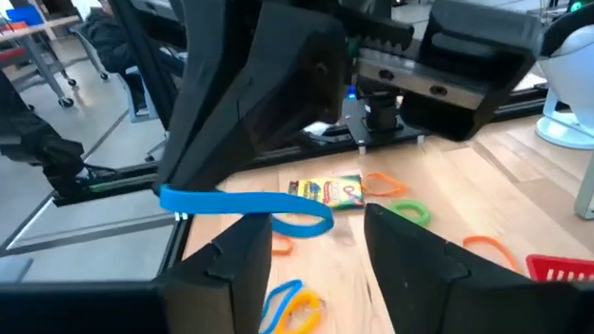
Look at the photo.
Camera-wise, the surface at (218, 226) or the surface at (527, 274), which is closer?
The surface at (527, 274).

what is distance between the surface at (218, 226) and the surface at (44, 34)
Approximately 226.3 inches.

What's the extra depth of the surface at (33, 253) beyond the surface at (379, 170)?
Approximately 50.3 inches.

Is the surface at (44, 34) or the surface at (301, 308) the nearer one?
The surface at (301, 308).

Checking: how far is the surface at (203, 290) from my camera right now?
Approximately 1.8 inches.

